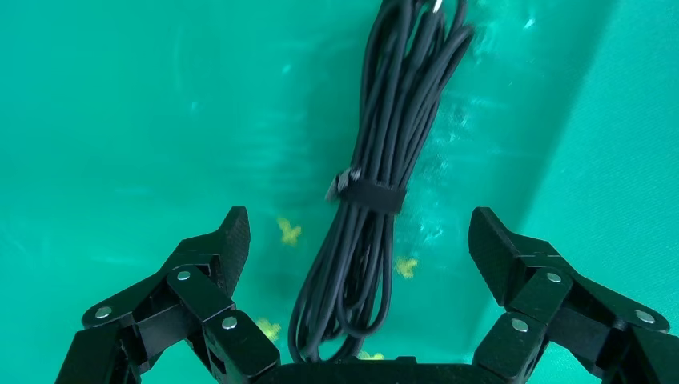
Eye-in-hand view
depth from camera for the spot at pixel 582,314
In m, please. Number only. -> 0.099
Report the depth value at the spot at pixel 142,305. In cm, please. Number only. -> 9.6
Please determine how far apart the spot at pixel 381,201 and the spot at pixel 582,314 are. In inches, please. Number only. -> 3.5
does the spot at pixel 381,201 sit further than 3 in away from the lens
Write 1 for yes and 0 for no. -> 1
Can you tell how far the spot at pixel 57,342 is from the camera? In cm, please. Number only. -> 20.7
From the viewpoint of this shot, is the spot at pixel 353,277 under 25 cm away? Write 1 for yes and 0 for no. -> 1
